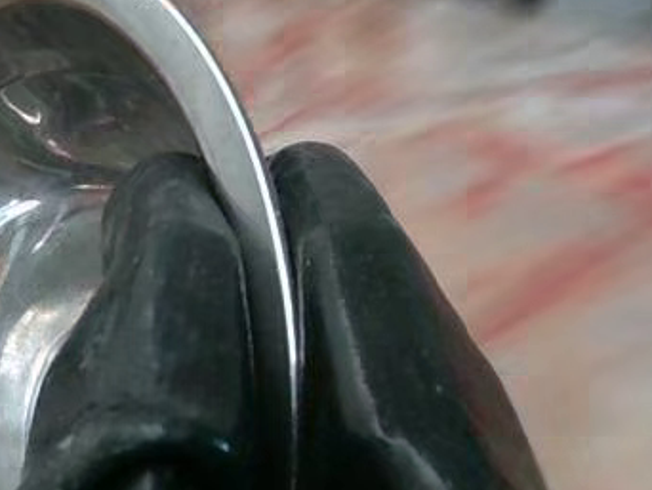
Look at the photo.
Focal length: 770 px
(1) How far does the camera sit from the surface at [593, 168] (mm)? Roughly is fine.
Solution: Approx. 393 mm
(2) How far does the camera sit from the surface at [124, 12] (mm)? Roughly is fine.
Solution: Approx. 91 mm
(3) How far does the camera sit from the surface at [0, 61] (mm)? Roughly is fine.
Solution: Approx. 129 mm
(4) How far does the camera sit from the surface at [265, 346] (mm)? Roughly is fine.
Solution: Approx. 68 mm
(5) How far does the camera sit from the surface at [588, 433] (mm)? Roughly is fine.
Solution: Approx. 252 mm
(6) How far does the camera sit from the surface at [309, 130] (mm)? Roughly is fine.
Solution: Approx. 488 mm
